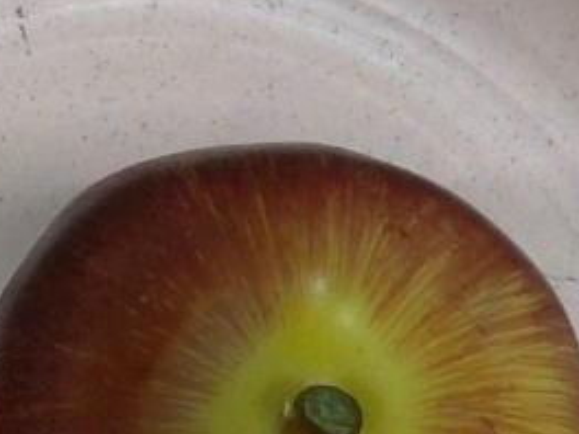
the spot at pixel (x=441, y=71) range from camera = 0.186 meters
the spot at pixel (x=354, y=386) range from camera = 0.088 meters
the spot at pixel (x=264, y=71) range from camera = 0.181 meters
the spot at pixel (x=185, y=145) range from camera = 0.173 meters
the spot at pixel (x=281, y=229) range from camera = 0.094 meters
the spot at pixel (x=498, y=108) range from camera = 0.186 meters
